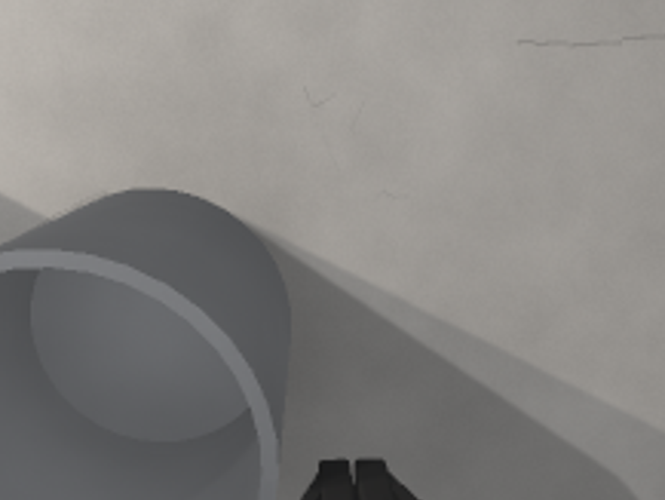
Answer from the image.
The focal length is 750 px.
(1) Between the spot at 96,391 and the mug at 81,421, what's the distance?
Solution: Around 1.0 cm.
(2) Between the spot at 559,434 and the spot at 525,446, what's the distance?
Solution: Around 1.0 cm.
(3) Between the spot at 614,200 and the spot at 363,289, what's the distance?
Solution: Around 7.1 cm.
